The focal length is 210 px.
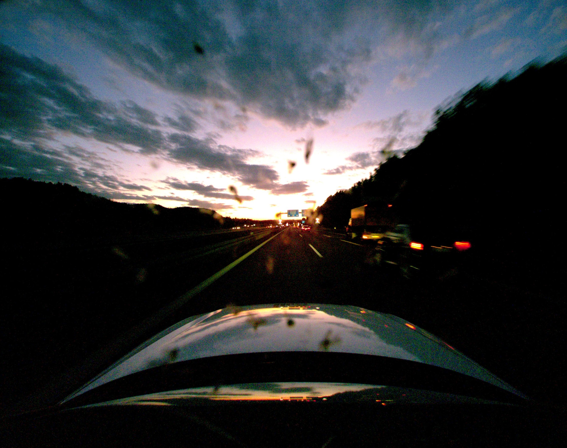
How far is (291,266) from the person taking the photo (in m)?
7.65

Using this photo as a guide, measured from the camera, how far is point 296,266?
7597mm

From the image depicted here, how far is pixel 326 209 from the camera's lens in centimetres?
7464

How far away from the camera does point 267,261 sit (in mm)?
8778

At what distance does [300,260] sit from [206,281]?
165 inches

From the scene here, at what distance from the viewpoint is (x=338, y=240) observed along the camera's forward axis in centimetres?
2080

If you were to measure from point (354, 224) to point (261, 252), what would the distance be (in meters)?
10.4

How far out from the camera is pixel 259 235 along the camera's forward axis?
77.8 feet

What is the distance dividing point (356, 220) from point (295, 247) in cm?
694

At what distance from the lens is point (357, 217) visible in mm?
18006

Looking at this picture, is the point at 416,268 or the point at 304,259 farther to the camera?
the point at 304,259

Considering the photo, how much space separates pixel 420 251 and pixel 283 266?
172 inches

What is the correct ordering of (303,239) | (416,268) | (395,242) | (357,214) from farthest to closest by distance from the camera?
(303,239) > (357,214) > (395,242) > (416,268)

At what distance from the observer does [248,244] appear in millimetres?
17330

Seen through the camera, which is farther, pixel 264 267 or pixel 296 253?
pixel 296 253

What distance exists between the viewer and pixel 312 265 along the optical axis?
792 centimetres

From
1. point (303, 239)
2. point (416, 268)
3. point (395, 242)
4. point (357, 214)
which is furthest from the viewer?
point (303, 239)

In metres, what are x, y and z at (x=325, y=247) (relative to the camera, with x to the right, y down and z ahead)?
(2.55, 1.61, 14.28)

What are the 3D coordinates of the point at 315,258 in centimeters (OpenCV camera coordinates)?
(126, 157, 938)

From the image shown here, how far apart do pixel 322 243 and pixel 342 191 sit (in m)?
62.9

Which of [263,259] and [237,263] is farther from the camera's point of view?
[263,259]

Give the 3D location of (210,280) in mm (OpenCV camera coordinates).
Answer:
(-2121, 1570, 5876)

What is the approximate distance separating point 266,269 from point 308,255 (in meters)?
3.73
